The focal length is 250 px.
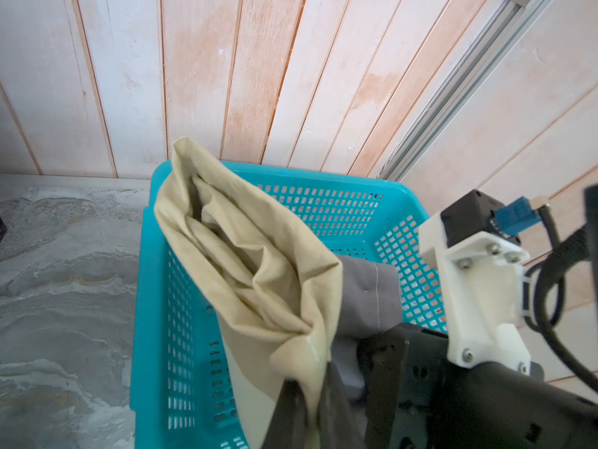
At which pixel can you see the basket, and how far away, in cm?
(154,310), 17.5 cm

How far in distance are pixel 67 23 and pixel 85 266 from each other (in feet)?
0.696

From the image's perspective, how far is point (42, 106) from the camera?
278mm

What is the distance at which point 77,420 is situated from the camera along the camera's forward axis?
209 millimetres

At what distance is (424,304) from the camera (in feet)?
1.022

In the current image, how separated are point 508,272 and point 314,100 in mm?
305

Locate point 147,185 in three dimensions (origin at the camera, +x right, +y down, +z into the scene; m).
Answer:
(-0.204, -0.049, 0.353)

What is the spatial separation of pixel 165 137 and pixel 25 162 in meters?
0.153

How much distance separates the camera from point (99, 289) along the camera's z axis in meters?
0.265

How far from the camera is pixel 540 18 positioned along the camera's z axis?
12.16 inches

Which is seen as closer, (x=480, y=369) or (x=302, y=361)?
(x=302, y=361)

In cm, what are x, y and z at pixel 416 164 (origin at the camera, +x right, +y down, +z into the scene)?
(22.7, -10.8, 47.2)

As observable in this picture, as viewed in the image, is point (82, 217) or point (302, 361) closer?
point (302, 361)

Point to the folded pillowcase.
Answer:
(253, 264)

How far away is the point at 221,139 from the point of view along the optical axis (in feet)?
1.189

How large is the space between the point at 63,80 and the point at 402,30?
0.381 metres

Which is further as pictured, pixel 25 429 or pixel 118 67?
pixel 118 67

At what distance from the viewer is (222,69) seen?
0.296 metres

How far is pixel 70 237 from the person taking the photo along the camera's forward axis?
0.933 ft
